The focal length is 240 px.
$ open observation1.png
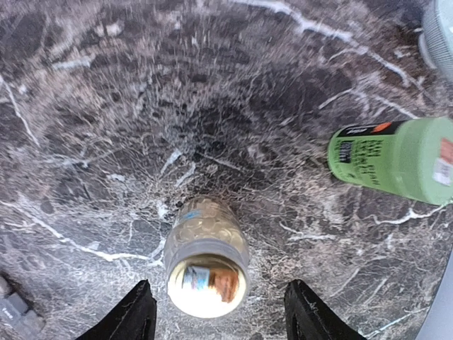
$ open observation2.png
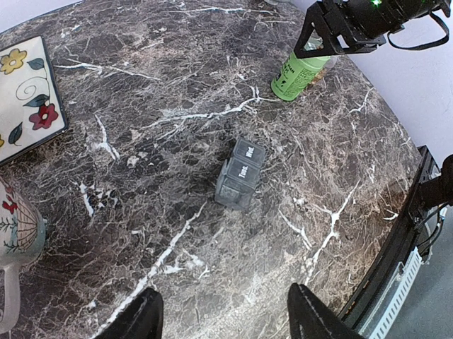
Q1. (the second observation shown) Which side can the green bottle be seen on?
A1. right

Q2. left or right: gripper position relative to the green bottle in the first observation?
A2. left

